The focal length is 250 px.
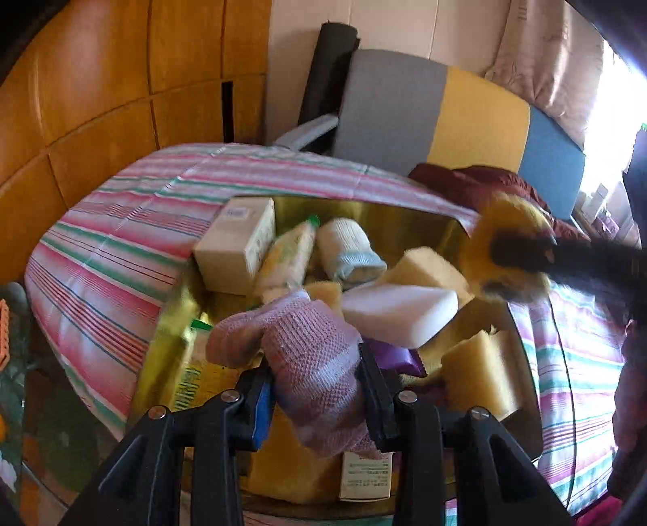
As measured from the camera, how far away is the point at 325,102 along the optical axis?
85.0 centimetres

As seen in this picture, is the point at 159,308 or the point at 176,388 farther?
the point at 159,308

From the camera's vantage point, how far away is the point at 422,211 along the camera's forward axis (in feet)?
0.87

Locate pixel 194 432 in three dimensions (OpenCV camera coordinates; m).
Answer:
(-0.040, 0.049, 0.063)

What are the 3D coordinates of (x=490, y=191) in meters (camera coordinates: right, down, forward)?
(0.304, -0.161, 0.340)

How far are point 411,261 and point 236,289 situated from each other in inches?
6.05

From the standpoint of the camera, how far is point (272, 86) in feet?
3.36

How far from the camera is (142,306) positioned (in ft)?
0.68

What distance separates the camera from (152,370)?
0.424 ft

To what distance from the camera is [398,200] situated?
374 millimetres

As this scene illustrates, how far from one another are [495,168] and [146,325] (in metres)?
0.73

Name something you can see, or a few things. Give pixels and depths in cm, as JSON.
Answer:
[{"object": "tube", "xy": [291, 255], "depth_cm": 20.9}, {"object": "gold box", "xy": [170, 336], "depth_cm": 15.4}, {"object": "white carton", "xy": [239, 247], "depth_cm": 19.1}, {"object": "white block", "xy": [400, 308], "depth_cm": 15.1}, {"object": "pink knitted sock", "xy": [311, 356], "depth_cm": 9.4}]

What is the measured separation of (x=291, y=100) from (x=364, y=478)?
1.46m

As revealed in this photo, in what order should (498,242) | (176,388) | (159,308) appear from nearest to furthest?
1. (498,242)
2. (176,388)
3. (159,308)

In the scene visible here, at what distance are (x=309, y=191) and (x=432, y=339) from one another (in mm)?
274

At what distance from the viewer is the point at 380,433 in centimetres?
6.4

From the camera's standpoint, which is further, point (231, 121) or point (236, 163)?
point (231, 121)

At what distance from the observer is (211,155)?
18.25 inches
